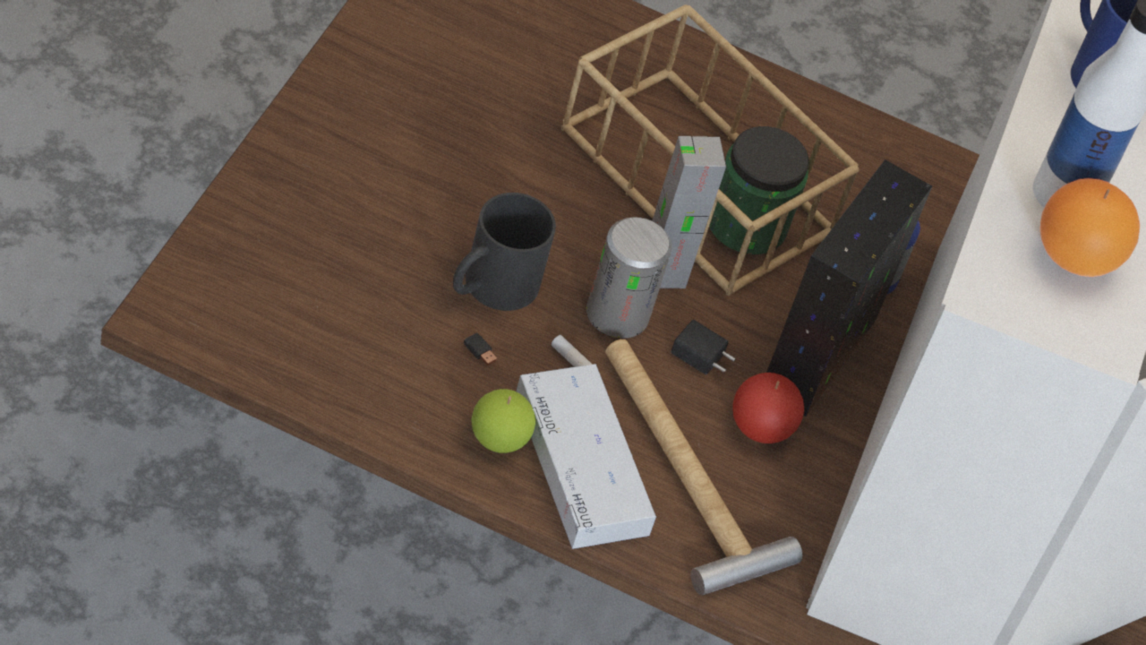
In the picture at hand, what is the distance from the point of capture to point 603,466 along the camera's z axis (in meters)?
2.749

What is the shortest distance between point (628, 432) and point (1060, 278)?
0.567m

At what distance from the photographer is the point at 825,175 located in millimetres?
3093

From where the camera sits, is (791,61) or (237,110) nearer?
(237,110)

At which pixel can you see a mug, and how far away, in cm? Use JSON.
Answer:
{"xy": [508, 252], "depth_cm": 282.1}

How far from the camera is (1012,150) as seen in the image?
2.495m

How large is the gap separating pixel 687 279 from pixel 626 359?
141 mm

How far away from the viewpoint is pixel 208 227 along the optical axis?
9.479 ft

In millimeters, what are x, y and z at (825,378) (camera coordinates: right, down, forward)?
(254, 56, 2851)

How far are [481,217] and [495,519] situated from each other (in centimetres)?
31.3

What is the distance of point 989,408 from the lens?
2.429 meters

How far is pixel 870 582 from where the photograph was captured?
265.6cm

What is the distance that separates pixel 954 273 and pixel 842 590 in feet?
1.372

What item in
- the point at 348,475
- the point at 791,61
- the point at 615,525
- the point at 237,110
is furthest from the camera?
the point at 791,61

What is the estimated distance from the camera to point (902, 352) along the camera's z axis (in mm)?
2901

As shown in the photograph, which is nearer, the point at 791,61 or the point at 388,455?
the point at 388,455

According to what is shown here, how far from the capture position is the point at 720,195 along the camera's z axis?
2893 millimetres

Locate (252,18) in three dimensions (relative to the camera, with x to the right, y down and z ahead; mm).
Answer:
(-448, -424, 3940)

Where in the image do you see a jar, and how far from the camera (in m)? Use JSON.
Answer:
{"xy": [760, 185], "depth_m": 2.916}
